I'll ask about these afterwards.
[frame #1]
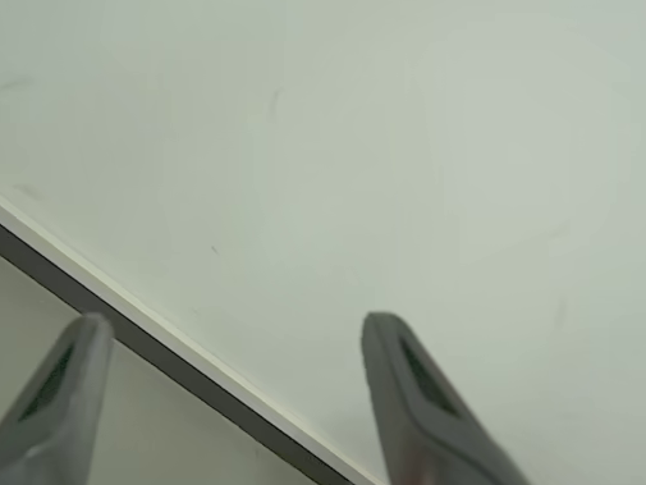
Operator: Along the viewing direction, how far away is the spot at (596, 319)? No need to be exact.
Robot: about 81 cm
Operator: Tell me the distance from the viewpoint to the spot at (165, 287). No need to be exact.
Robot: about 76 cm
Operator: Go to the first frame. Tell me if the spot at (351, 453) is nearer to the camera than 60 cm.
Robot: no
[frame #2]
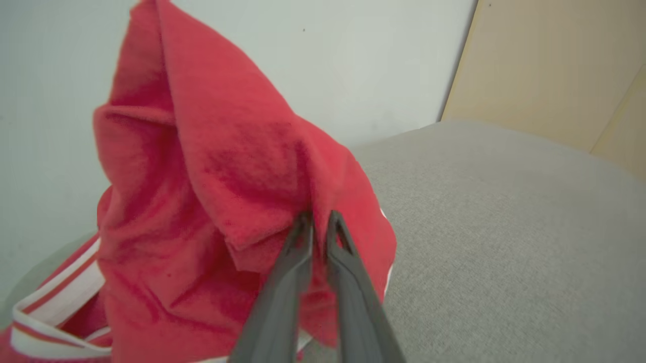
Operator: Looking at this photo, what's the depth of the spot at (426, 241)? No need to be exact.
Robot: about 24 cm
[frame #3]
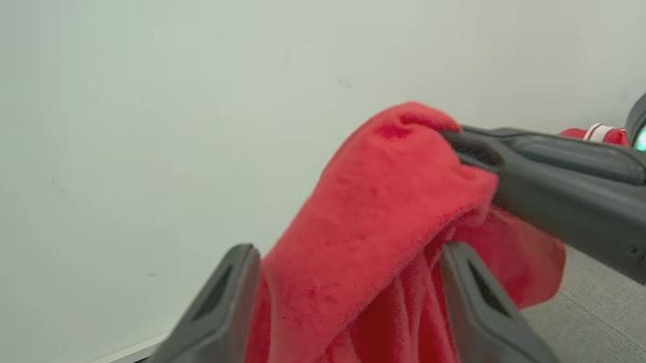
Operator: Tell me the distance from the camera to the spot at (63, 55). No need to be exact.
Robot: about 53 cm
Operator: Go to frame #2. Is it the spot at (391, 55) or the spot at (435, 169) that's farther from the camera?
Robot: the spot at (391, 55)
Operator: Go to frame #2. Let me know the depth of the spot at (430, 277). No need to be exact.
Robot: about 20 cm
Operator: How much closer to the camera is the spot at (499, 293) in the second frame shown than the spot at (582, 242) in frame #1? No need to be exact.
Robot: 56 cm
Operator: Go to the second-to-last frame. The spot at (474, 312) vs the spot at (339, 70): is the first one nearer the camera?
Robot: yes
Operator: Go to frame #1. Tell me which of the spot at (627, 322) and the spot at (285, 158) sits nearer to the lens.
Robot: the spot at (285, 158)
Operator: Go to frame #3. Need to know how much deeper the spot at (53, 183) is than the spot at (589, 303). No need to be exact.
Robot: about 12 cm
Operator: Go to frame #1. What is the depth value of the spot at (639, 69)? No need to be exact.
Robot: about 65 cm
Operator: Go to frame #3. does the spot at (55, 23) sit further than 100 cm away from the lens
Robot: no
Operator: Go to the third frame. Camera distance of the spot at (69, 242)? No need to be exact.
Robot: about 62 cm
